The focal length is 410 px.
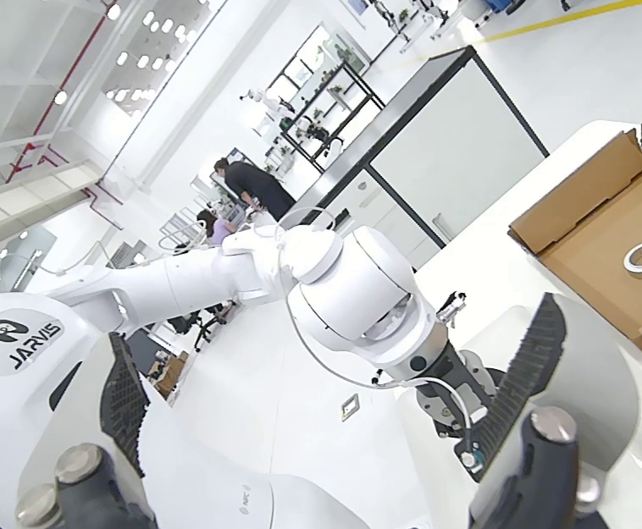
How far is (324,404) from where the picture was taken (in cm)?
225.9

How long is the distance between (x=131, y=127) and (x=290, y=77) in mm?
2382

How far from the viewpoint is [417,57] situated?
4.826 m

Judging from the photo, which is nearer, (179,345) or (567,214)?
(567,214)

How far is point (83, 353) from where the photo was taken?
1.345 feet

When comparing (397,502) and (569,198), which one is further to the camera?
(397,502)

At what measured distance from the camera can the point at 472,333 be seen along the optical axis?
63.5 centimetres

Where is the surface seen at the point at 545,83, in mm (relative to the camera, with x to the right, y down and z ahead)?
(1550, -1277, 2894)

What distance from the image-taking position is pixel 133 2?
5306 mm

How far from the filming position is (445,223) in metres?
1.127

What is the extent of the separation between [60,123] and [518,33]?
5875 mm

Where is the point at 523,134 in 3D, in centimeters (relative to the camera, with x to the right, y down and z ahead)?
(51.0, -33.6, 106.0)

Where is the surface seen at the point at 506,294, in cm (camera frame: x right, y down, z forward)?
(28.5, 5.0, 63.0)

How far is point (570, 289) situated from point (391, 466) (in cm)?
121.6

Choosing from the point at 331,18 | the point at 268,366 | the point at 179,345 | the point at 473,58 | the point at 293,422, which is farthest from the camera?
the point at 179,345

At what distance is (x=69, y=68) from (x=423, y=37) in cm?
451.2

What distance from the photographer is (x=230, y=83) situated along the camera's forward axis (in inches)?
228.24

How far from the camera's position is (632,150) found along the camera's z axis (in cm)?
57.7

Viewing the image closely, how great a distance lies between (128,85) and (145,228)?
1971 millimetres

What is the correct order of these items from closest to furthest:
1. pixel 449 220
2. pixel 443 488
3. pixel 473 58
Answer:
pixel 443 488 → pixel 473 58 → pixel 449 220

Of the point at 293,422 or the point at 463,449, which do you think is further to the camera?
the point at 293,422

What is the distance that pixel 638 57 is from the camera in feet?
7.026

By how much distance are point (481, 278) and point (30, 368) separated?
0.646 meters
